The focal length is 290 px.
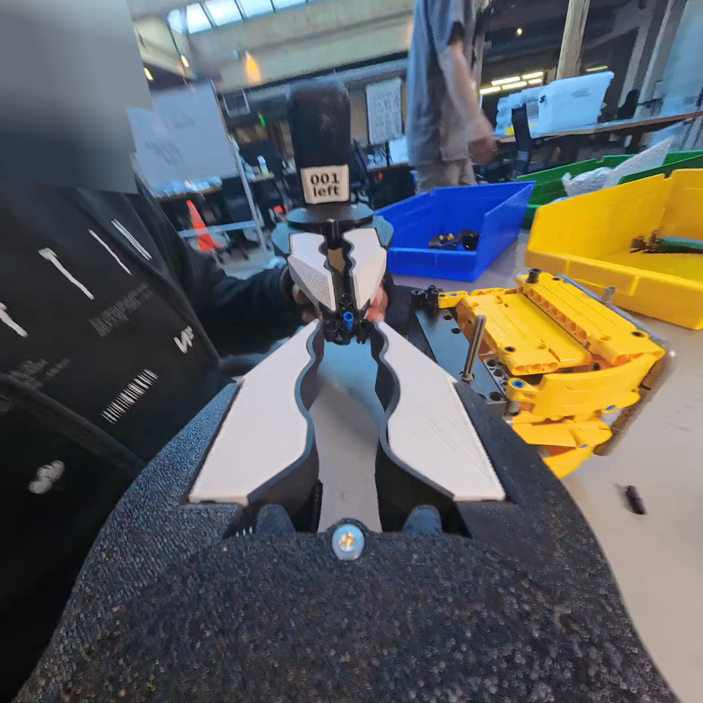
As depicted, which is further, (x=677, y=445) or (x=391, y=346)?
(x=677, y=445)

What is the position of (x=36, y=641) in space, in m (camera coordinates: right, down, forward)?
(-0.168, 0.155, 0.158)

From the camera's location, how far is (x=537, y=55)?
16.115 ft

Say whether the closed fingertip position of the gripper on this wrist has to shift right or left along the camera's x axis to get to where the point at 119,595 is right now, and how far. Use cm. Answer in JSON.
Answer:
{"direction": "left", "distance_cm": 3.8}

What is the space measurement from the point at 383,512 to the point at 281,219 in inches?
202.00

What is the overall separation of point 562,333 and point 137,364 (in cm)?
29.7

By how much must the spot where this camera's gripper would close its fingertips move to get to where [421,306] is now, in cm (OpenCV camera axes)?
(5.1, -1.9, 6.3)

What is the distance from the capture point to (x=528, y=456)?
71 millimetres

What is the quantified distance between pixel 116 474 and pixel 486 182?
4736 mm

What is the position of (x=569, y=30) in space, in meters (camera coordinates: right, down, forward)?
(2.867, -4.233, 3.885)

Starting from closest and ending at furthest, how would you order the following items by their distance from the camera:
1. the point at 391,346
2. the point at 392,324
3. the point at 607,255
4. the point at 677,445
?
the point at 391,346 < the point at 677,445 < the point at 392,324 < the point at 607,255

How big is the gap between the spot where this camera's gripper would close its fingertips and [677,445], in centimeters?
24.2

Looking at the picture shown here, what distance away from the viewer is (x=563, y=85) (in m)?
3.087

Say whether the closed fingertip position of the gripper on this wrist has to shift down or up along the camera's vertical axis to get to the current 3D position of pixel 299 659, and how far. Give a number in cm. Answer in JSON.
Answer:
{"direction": "down", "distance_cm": 5.6}

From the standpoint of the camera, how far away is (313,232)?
0.764 ft

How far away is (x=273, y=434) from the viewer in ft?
0.251

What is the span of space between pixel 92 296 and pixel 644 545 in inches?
15.11

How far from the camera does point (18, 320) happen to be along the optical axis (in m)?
0.174

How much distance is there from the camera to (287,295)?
0.312 m

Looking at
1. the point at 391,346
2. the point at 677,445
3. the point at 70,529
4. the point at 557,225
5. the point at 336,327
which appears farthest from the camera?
the point at 557,225

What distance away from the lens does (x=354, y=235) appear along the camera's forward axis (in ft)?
0.715

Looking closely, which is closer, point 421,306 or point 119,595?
point 119,595

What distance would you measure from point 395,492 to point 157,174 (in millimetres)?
3404

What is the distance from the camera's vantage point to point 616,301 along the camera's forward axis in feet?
1.131

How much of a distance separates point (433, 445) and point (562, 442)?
13.7cm

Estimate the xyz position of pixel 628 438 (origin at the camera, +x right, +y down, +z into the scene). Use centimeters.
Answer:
(19.9, 6.3, 21.2)

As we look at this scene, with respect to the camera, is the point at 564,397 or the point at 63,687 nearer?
the point at 63,687
